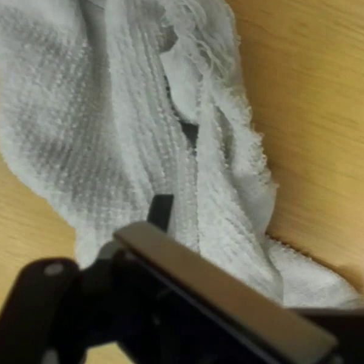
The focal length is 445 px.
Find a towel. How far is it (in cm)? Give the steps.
Pixel: (58, 108)
Endpoints: (16, 176), (241, 73)
Apparent span = sqrt((241 - 16)^2 + (176 - 73)^2) = 247 px
True span ≈ 12.7 cm
Distance = focal length * true span / apparent span = 445 * 12.7 / 247 = 22.9 cm
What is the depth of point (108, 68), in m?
0.258
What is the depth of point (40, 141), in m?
0.235
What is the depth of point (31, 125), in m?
0.238
